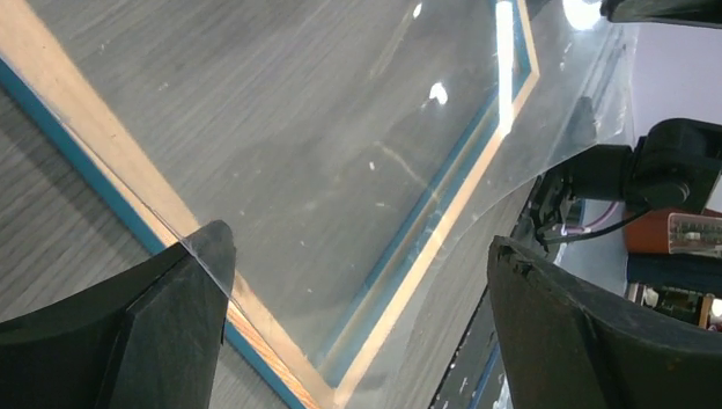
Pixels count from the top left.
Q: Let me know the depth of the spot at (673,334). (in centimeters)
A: 7.3 cm.
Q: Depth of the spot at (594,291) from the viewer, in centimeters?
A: 9.7 cm.
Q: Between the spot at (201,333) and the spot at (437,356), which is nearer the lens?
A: The spot at (201,333).
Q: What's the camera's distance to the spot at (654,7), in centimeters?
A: 27.8 cm.
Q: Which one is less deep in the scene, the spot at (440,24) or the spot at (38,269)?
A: The spot at (38,269).
